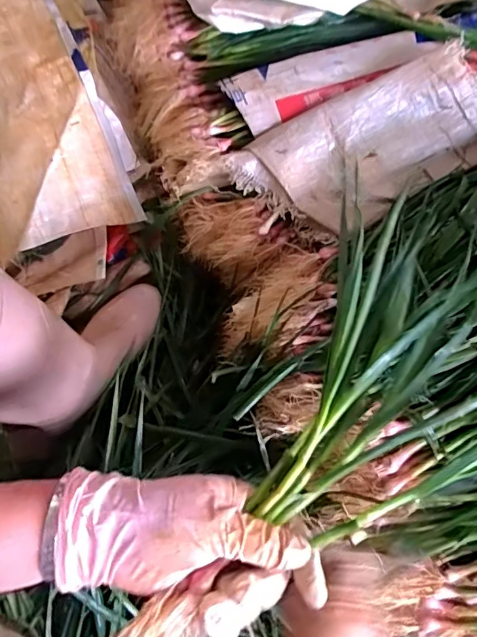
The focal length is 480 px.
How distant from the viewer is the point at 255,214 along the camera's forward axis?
609 millimetres

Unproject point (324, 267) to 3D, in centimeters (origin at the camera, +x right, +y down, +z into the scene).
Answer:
(9.9, -6.0, 55.7)

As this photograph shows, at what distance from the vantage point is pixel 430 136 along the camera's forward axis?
0.613 metres

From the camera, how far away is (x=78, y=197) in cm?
69.9

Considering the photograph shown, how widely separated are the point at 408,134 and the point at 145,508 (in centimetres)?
53.8

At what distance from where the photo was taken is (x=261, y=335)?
558 mm

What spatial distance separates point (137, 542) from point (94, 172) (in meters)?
0.556

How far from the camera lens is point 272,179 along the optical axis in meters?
0.612

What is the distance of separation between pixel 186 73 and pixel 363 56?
0.276 metres

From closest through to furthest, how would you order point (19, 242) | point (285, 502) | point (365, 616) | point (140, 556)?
1. point (140, 556)
2. point (285, 502)
3. point (365, 616)
4. point (19, 242)

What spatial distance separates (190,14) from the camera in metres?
0.736

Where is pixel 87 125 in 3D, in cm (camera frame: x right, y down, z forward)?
(-23.2, -29.7, 71.0)

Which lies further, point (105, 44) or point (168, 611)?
point (105, 44)

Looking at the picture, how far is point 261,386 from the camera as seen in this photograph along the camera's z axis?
0.528 m

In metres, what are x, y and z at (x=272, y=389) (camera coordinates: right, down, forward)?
(0.035, 0.072, 0.530)

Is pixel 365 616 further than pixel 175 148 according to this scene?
No

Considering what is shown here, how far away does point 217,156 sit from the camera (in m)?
0.609

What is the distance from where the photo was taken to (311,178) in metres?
0.605

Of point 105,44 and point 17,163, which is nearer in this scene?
point 17,163

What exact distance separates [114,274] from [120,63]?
0.388 m

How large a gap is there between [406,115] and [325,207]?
167mm

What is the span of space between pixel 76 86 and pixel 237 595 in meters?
0.700

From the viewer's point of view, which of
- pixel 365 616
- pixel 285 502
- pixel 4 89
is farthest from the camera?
pixel 4 89
